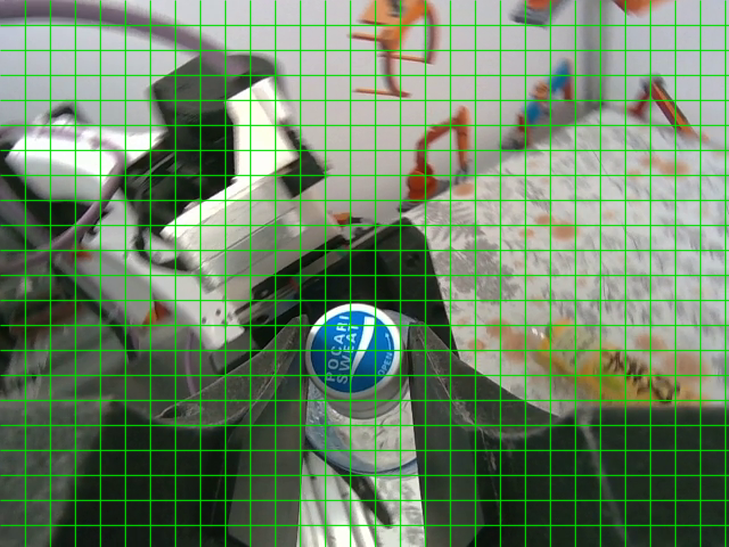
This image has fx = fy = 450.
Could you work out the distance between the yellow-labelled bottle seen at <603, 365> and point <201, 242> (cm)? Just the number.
44
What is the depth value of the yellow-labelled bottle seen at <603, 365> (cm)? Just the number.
45
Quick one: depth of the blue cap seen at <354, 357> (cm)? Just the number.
13
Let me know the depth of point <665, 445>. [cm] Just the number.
3
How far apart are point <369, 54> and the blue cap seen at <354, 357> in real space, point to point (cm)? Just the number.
71
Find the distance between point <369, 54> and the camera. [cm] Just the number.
72
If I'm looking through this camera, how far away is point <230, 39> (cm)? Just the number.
64
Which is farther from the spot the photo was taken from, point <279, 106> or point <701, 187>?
point <701, 187>
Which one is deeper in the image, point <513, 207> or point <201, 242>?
point <513, 207>
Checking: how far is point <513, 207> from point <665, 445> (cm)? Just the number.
77
